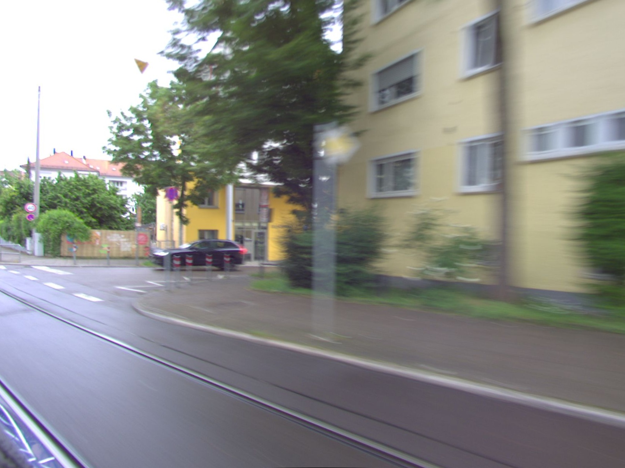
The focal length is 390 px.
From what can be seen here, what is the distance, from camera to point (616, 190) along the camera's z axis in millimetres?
5703

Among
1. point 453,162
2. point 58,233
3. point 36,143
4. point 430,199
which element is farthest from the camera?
point 36,143

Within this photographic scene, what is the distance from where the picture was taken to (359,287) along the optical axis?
28.8 ft

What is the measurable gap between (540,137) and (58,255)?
82.3ft

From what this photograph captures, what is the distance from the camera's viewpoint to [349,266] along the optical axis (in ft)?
28.9

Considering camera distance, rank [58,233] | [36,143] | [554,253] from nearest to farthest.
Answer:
1. [554,253]
2. [58,233]
3. [36,143]

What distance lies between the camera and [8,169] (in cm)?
4418

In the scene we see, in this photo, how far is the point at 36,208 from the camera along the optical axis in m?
26.0

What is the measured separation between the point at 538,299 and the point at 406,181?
20.0ft

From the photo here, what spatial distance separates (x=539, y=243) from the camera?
8142 millimetres

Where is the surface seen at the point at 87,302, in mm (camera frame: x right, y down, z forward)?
(-5603, 1669, 9921)

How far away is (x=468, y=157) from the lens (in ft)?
32.6

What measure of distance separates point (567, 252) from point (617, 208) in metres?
2.31

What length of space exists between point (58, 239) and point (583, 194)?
2573 centimetres

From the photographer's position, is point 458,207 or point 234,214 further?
point 234,214

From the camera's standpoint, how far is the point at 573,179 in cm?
757

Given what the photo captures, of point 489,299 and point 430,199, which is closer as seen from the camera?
point 489,299

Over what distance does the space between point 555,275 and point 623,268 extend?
93.2 inches

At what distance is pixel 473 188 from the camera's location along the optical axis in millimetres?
9756

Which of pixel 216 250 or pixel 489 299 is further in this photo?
pixel 216 250

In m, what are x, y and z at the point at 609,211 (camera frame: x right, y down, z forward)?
(4.38, -0.32, 5.61)

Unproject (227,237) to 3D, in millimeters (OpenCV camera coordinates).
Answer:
(-6016, 230, 28039)

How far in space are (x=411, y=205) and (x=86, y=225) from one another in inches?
1002
